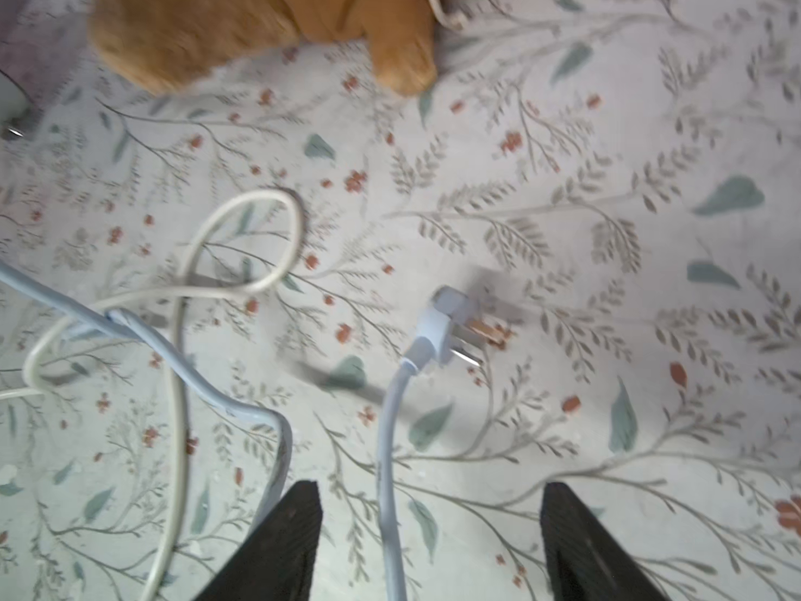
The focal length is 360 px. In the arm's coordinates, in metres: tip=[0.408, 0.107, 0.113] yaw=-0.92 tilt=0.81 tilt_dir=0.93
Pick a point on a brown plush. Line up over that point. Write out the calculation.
Brown plush: pixel (171, 28)
Going straight down, the gripper lands at: (487, 463)
Error right in the picture ~ -0.169 m
Error up in the picture ~ 0.230 m
Picture right, in the arm's axes = (cos(yaw), sin(yaw)) = (cos(-0.92), sin(-0.92)) = (0.606, -0.796)
Picture up, in the arm's axes = (-sin(yaw), cos(yaw)) = (0.796, 0.606)
Move = error right * picture right + error up * picture up = -0.169 * (0.606, -0.796) + 0.230 * (0.796, 0.606) = (0.081, 0.274) m
Target = tip + move = (0.408, 0.107) + (0.081, 0.274) = (0.489, 0.381) m
Distance to move = sqrt(0.081**2 + 0.274**2) = 0.286 m
Already lined up (within 0.02 m)? 0.286 >= 0.02, so no
